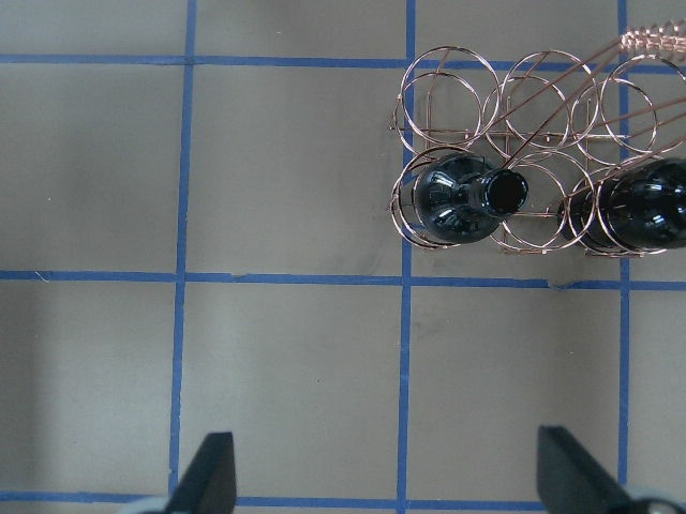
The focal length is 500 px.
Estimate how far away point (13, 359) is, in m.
0.54
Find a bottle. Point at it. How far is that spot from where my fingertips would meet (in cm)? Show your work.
Where the fingertips would meet: pixel (381, 436), depth ≈ 16.0 cm
Bottle: pixel (461, 197), depth ≈ 35.4 cm
Ahead = object depth - fingertip depth = 35.4 - 16.0 = 19.4 cm
Right of the fingertips ≈ 7.1 cm
Down from the fingertips ≈ -10.0 cm
Total distance = √(ahead² + right² + down²) = √(19.4² + 7.1² + (-10.0)²) = 23.0 cm
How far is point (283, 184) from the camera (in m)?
0.54
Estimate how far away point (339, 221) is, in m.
0.54
